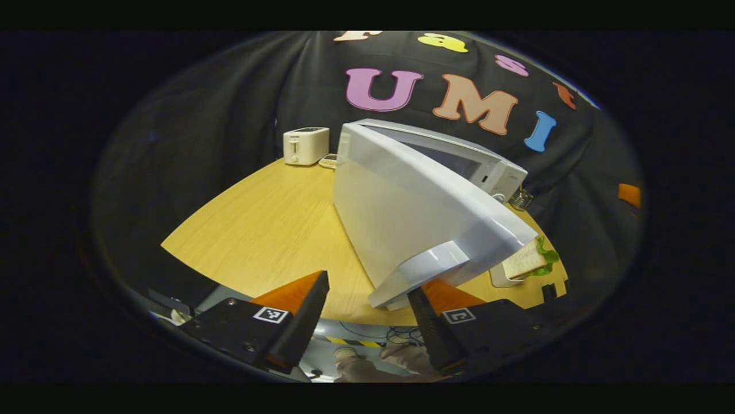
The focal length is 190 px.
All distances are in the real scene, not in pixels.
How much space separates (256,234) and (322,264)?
0.159m

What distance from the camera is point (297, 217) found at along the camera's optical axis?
388 millimetres

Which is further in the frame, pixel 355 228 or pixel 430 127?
pixel 430 127

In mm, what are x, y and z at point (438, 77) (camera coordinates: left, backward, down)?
(-282, -516, -603)

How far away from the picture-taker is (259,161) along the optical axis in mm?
783

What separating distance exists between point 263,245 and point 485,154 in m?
0.512

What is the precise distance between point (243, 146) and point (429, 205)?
852mm

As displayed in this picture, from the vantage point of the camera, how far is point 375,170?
0.217 meters

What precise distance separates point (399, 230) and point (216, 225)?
39.7 cm

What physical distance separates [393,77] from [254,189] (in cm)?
68.8

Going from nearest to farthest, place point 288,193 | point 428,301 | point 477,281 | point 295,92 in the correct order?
point 428,301
point 477,281
point 288,193
point 295,92

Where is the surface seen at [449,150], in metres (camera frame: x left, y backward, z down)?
(-0.176, -0.352, -0.145)

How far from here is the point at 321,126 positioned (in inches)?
28.89

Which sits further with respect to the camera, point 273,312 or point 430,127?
point 430,127

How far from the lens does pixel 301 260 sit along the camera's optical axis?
29.3cm

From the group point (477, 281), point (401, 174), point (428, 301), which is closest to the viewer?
point (428, 301)

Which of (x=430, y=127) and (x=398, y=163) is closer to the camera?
(x=398, y=163)

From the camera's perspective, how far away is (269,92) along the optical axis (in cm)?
59.5

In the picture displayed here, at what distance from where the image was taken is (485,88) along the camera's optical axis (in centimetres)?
49.0

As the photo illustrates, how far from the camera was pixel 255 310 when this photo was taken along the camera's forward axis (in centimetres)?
7.0

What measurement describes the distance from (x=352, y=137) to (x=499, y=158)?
1.087 feet

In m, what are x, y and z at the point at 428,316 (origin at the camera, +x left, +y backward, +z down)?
(-0.034, -0.084, 0.069)

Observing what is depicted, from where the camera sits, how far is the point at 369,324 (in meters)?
0.216
